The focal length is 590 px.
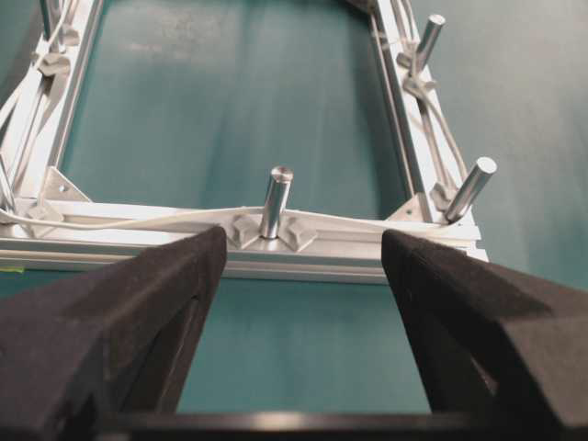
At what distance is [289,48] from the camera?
0.518 meters

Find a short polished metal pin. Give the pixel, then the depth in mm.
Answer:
[277, 198], 320 mm

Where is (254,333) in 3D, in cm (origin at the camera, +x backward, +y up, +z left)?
(-34.2, -6.8, 1.7)

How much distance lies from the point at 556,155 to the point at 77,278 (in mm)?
472

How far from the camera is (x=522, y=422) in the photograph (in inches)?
3.29

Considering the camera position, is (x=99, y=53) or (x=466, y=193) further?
(x=99, y=53)

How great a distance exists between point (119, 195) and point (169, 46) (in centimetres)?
16.7

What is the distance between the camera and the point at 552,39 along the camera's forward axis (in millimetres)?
606

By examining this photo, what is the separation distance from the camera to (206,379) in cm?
32.0

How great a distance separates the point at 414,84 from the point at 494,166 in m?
0.142

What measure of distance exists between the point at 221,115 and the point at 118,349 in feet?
1.226

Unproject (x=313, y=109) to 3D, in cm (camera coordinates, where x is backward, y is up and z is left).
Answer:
(-47.3, 8.7, -2.4)

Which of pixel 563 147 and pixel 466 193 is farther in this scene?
pixel 563 147

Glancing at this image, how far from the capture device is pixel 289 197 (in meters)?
0.411

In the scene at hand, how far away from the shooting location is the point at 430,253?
133 mm

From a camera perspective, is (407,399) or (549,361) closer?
(549,361)

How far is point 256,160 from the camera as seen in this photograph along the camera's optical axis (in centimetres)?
42.8

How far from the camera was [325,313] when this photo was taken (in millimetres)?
358
